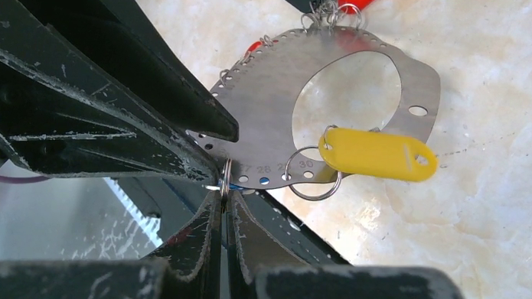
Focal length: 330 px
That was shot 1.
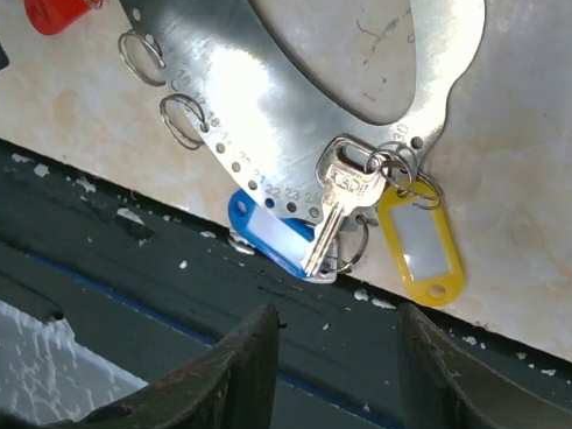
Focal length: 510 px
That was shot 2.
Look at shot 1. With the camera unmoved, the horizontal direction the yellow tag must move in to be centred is left.
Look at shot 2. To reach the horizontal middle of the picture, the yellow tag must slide left.
